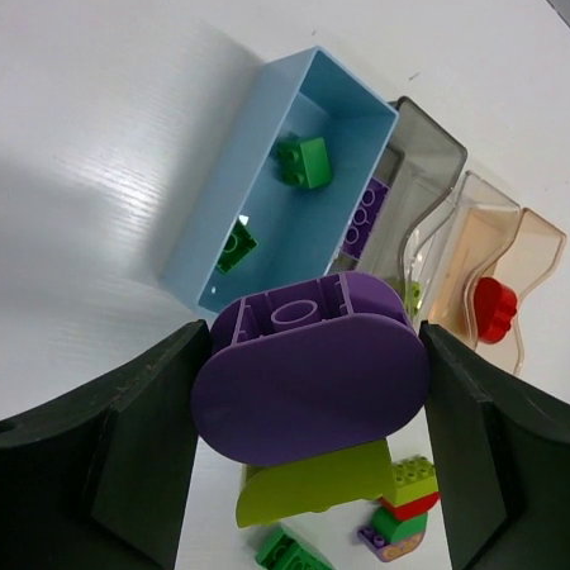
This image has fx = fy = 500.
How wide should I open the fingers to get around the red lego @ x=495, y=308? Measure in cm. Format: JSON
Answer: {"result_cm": 4}
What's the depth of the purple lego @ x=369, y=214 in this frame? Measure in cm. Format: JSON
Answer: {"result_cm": 39}
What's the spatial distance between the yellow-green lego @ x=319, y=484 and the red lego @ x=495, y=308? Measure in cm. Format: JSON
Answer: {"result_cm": 38}
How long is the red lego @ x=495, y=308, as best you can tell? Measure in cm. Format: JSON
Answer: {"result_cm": 7}
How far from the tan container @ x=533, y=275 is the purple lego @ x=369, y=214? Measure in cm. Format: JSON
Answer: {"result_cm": 22}
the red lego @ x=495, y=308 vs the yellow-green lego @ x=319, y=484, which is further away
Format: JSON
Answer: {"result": "red lego"}
